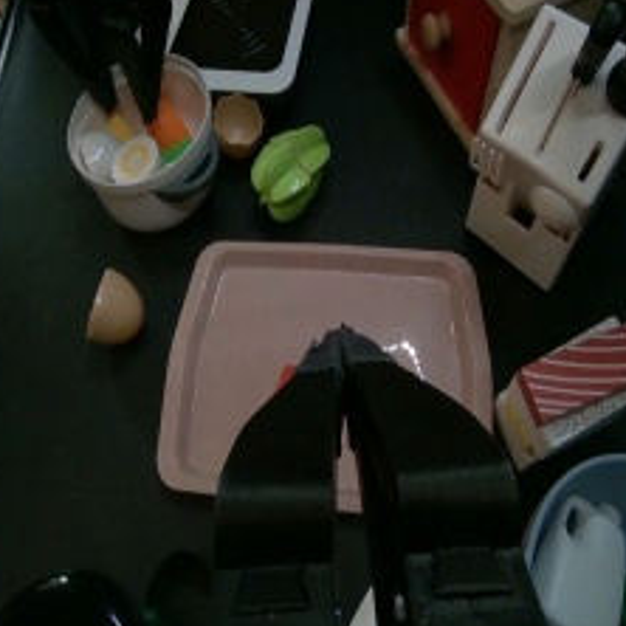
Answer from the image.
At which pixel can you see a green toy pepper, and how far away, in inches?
[291, 170], 13.1 inches
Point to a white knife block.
[554, 122]
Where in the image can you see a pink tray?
[241, 362]
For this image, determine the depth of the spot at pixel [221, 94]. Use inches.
Approximately 14.8 inches
